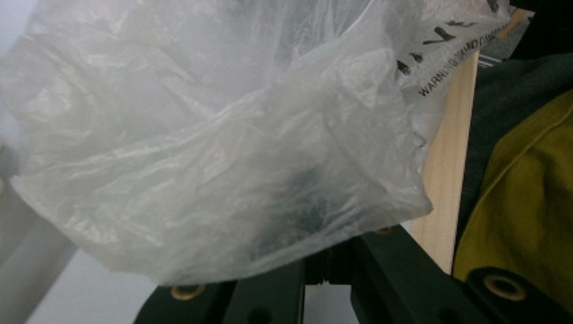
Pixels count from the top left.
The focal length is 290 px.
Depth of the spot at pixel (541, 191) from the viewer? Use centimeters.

About 19.6 cm.

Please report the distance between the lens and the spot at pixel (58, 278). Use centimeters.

About 10.4 cm.

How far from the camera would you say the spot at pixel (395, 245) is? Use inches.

About 2.6 in.

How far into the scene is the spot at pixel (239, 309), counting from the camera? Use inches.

About 2.0 in.

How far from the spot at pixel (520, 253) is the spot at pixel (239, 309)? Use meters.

About 0.208 m.

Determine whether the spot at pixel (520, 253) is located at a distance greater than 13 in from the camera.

No.

